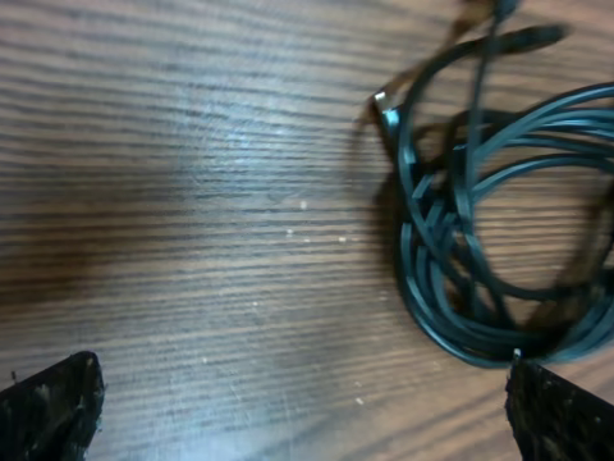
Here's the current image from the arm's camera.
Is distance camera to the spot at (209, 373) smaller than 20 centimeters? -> Yes
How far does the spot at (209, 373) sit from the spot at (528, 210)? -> 14.8 centimeters
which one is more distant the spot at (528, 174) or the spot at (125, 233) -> The spot at (528, 174)
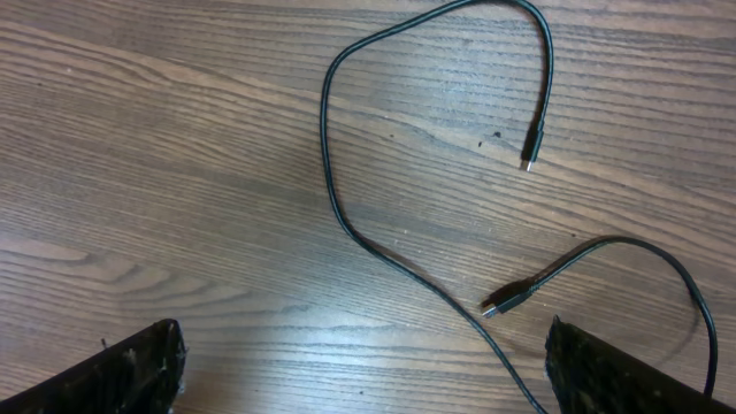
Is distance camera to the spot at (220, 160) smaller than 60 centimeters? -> Yes
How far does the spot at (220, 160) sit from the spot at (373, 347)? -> 19.6 centimeters
